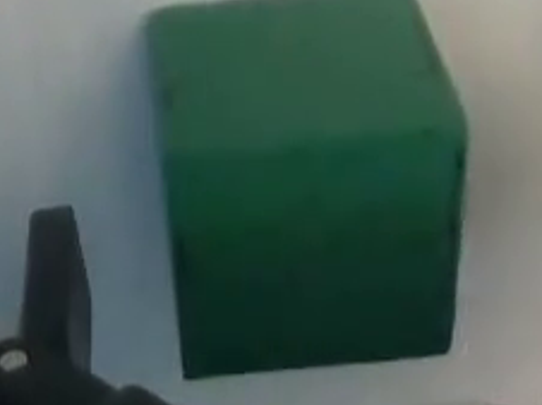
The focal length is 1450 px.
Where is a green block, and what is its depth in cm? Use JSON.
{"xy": [310, 173], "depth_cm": 23.2}
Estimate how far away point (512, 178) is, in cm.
29.7
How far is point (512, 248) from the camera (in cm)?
30.9
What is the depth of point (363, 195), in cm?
23.5
